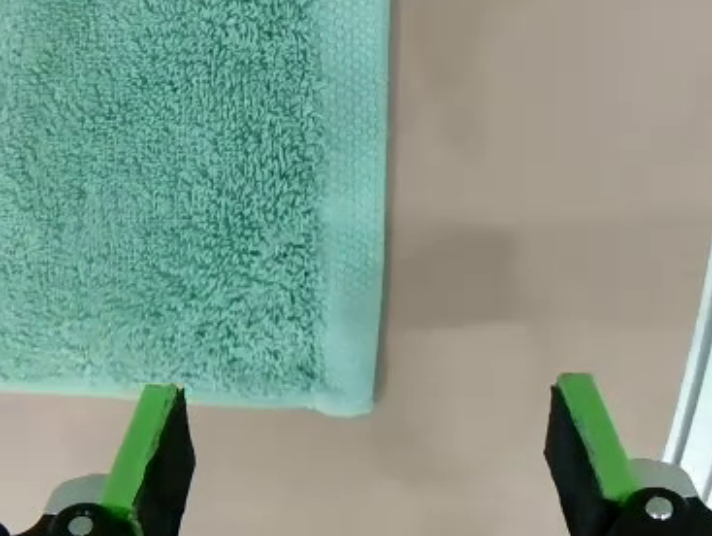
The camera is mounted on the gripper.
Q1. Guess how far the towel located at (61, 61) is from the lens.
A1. 0.17 metres

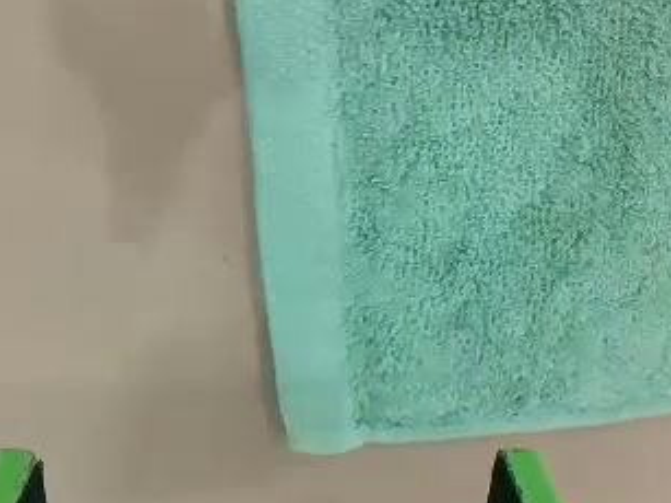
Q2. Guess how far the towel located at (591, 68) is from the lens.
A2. 0.16 metres

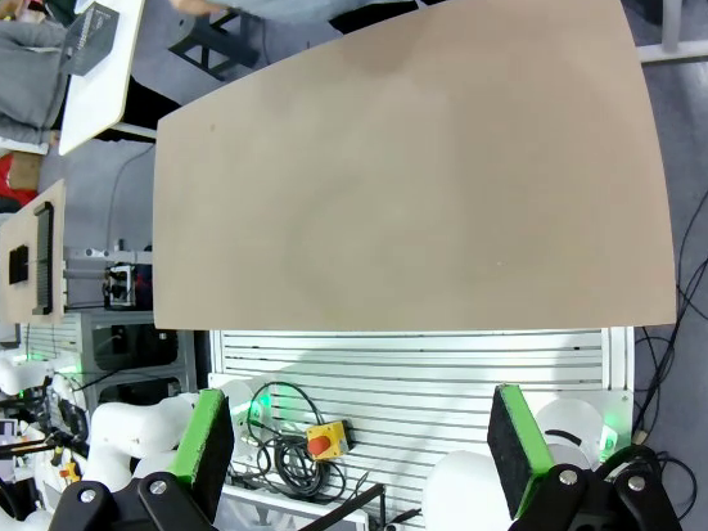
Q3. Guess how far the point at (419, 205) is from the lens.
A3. 0.78 metres

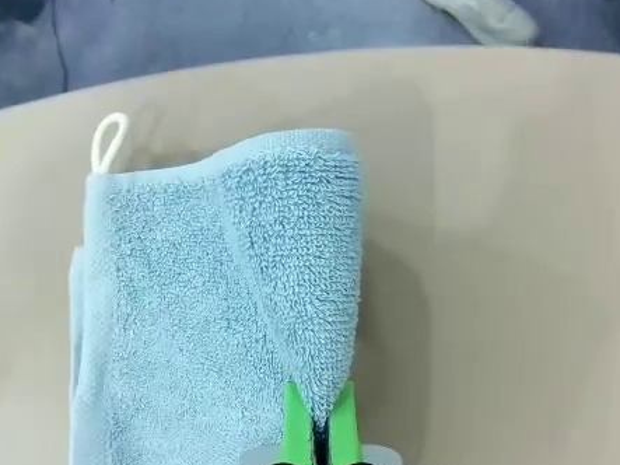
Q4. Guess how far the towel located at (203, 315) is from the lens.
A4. 0.16 metres

